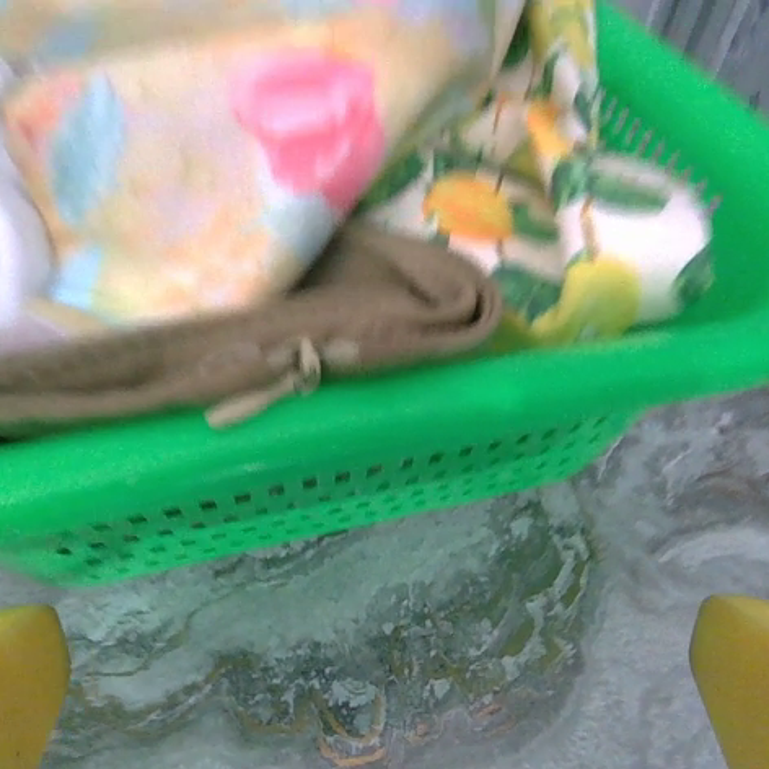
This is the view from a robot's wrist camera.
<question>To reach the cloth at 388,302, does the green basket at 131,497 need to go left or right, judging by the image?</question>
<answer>right</answer>
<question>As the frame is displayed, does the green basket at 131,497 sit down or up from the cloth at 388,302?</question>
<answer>down</answer>
